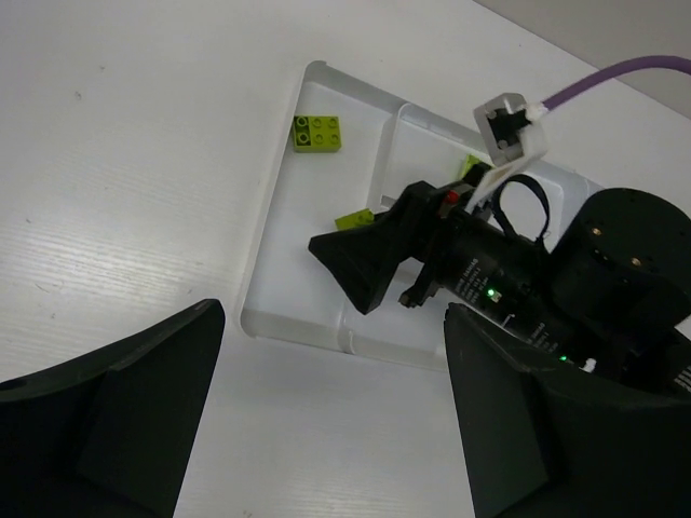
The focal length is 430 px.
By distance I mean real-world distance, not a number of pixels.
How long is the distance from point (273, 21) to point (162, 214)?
0.23m

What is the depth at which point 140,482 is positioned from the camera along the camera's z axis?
0.09 meters

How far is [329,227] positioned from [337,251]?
0.12 meters

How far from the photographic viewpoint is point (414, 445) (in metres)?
0.45

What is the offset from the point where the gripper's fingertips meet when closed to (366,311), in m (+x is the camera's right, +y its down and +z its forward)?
(0.021, 0.018, 0.158)

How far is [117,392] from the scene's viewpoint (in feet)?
0.27

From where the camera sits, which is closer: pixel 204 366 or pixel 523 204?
pixel 204 366

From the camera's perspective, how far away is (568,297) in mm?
233

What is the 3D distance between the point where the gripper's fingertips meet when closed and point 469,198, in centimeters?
17.0

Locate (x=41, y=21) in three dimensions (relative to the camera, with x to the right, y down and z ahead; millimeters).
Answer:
(-259, -206, 358)

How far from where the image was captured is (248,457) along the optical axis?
39.1 centimetres

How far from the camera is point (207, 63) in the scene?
40.3cm

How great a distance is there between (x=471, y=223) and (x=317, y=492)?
30.0cm

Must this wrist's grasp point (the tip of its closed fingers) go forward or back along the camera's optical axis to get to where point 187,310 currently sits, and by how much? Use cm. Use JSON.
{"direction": "back", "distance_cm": 2.1}

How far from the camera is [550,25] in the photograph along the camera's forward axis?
52.9cm

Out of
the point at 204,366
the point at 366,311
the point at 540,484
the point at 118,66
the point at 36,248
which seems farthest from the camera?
the point at 118,66

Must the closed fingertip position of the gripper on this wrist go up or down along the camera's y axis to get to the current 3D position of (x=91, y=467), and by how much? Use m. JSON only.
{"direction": "down", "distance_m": 0.020}

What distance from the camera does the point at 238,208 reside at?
1.324ft

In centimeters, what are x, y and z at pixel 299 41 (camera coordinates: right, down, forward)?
(-4.8, -22.9, 43.6)

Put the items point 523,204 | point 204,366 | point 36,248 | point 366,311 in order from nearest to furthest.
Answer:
1. point 204,366
2. point 366,311
3. point 36,248
4. point 523,204

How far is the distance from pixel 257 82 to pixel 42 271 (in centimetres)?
25.7

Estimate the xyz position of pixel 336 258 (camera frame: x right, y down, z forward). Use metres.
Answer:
(-0.007, -0.003, 0.321)

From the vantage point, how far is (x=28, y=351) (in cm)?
33.9

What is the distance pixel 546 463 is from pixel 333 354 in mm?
363

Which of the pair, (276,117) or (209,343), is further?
(276,117)

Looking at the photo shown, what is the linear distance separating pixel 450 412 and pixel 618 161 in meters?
0.42

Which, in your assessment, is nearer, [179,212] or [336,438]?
[179,212]
